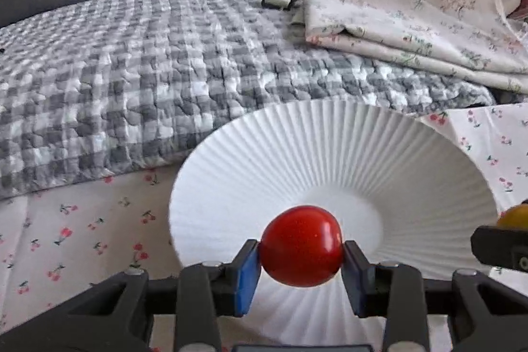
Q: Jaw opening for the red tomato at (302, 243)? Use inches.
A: Around 1.3 inches, I'd say.
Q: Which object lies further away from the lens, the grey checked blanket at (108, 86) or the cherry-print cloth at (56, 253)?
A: The grey checked blanket is the more distant one.
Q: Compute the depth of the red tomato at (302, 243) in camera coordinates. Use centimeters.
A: Around 13.0 centimeters.
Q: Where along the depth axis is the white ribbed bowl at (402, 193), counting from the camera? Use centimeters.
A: 25.6 centimeters from the camera.
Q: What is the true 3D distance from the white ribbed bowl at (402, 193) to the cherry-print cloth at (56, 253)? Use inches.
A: It's about 10.6 inches.
